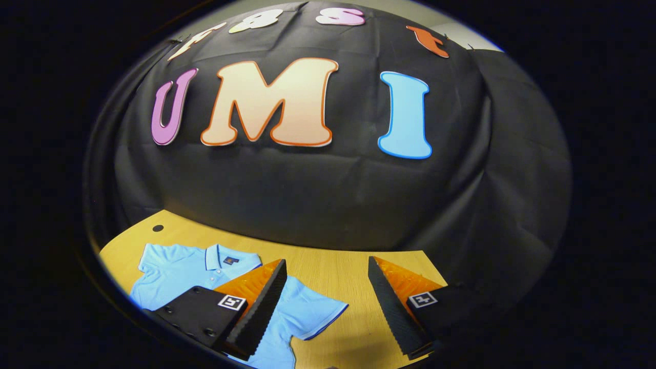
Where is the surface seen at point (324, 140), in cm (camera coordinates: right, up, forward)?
(-0.8, 13.0, 37.6)

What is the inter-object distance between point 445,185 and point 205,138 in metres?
0.744

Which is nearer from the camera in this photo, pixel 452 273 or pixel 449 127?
pixel 449 127

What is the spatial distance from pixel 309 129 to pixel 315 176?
130mm

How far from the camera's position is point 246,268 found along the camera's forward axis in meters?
0.334

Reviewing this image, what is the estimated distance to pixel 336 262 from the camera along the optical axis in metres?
0.422

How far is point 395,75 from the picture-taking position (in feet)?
1.103

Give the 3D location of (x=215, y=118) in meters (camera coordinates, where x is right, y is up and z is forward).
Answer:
(-0.305, 0.215, 0.324)

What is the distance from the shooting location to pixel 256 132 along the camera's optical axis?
1.163ft

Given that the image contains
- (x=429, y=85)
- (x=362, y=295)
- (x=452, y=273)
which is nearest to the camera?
(x=362, y=295)

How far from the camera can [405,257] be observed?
453 millimetres

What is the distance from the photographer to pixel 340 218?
1.466 ft

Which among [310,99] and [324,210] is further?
[324,210]

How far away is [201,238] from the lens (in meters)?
0.398

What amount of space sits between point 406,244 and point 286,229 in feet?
1.367

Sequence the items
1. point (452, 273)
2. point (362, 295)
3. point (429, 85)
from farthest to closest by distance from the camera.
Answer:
point (452, 273), point (429, 85), point (362, 295)

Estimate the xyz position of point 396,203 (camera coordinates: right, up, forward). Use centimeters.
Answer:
(19.7, -4.7, 43.7)

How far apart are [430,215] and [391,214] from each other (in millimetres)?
160

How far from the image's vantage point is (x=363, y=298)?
11.52 inches

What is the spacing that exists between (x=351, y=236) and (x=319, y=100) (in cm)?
43.9

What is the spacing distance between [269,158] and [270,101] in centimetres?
16.7

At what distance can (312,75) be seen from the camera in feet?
1.073
